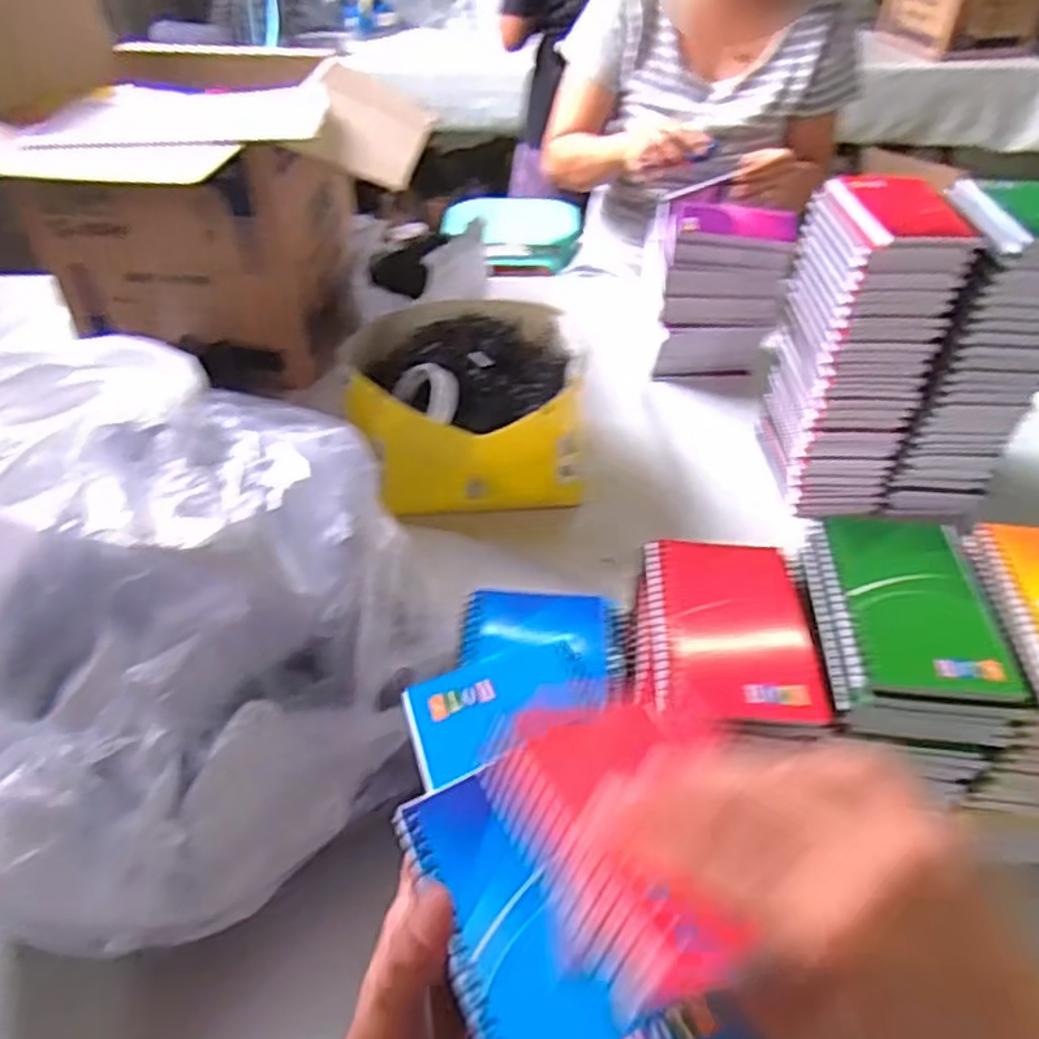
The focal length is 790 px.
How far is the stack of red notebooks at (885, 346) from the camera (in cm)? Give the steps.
Endpoints: (919, 178), (794, 511)
Physical size ≈ 32.8 cm
Size in pixels = √((919 − 794)² + (511 − 178)²) = 356 px
Depth = focal length × physical size / size in pixels = 790 × 32.8 / 356 = 72.8 cm
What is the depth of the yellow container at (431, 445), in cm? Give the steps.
Endpoints: (345, 408), (580, 408)
Physical size ≈ 23.8 cm
Size in pixels = 580 − 345 = 235 px
Depth = focal length × physical size / size in pixels = 790 × 23.8 / 235 = 80.0 cm
